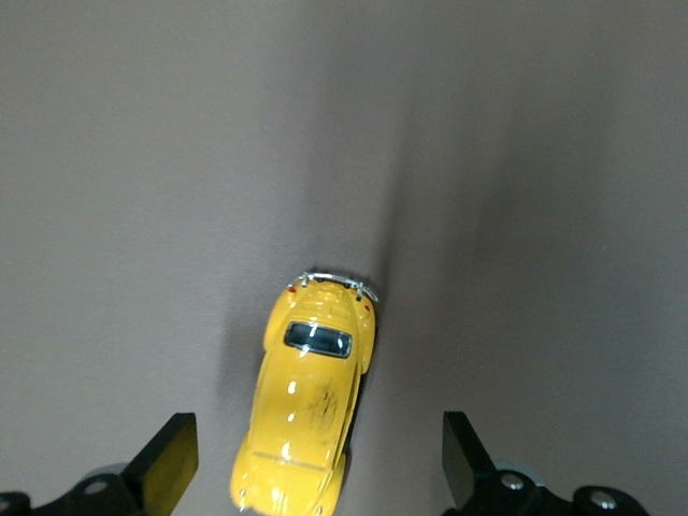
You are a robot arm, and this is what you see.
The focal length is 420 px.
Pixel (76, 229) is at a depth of 19.5 centimeters.
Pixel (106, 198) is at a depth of 19.4 centimeters.
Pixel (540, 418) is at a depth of 19.3 centimeters.
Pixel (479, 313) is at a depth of 19.2 centimeters.
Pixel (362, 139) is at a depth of 19.0 centimeters.
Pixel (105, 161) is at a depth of 19.3 centimeters.
